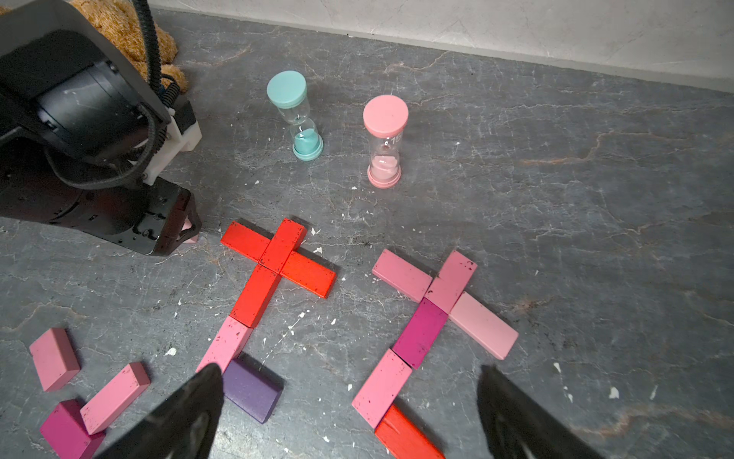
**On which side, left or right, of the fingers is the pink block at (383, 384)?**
Right.

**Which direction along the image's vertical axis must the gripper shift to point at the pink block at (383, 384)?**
Down.

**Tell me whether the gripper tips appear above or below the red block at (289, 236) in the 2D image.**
Below.

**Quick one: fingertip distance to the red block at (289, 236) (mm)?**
Approx. 231mm.

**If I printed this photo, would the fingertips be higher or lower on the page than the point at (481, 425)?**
Higher.

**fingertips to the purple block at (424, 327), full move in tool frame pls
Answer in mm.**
Right: 70mm, down: 110mm, forward: 128mm.

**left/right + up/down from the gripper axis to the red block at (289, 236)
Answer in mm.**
Left: 79mm, down: 56mm.

